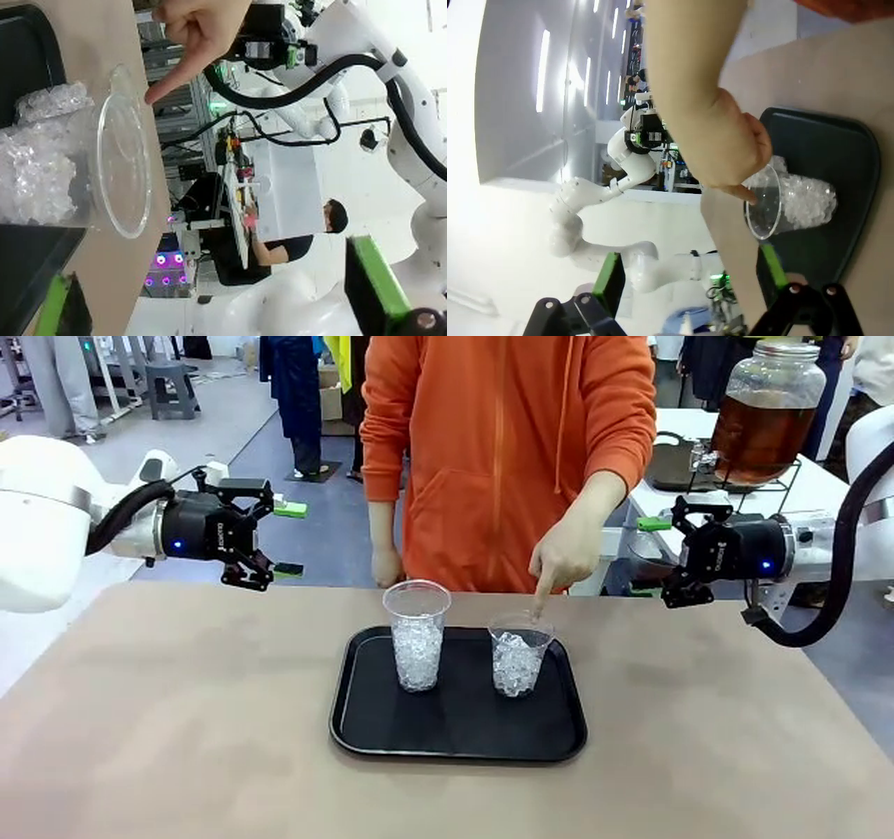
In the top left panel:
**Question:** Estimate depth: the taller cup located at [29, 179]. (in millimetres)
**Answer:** The camera is 277 millimetres from the taller cup located at [29, 179].

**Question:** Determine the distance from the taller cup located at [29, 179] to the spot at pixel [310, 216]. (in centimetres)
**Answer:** ~242.6 centimetres

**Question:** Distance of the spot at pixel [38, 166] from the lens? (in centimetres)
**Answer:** Roughly 27.5 centimetres.

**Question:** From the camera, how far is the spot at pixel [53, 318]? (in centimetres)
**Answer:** It's 11.9 centimetres away.

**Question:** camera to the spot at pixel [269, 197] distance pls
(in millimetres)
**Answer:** That's 2698 millimetres.

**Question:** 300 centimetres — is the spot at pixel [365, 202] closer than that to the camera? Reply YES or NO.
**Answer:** NO.

